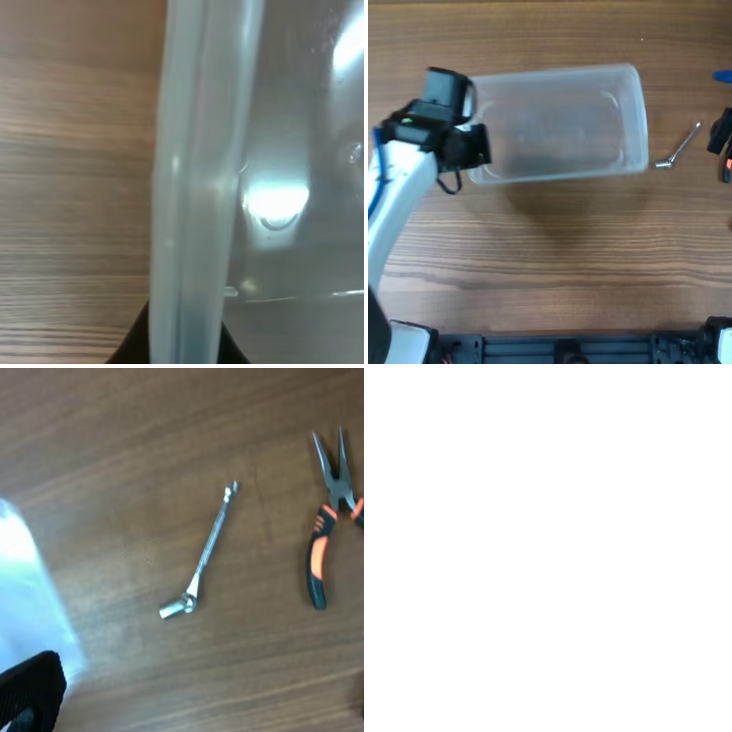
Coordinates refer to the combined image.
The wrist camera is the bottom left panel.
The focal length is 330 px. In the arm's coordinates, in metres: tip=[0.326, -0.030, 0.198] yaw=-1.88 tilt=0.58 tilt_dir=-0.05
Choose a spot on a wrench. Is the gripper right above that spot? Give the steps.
Wrench: at (201, 557)
Going straight down, the gripper lands at: (260, 616)
Offset right in the image ≈ -0.055 m
Offset up in the image ≈ 0.054 m
Image right, in the arm's axes = (cos(yaw), sin(yaw)) = (cos(-1.88), sin(-1.88)) = (-0.304, -0.953)
Image up, in the arm's axes = (-sin(yaw), cos(yaw)) = (0.953, -0.304)
Move = offset right × image right + offset up × image up = -0.055 × (-0.304, -0.953) + 0.054 × (0.953, -0.304) = (0.068, 0.036) m
Goal = tip + move = (0.326, -0.030) + (0.068, 0.036) = (0.394, 0.006) m
Distance to move = √(0.068² + 0.036²) = 0.077 m
Lined up (within 0.02 m)? 0.077 ≥ 0.02, so no
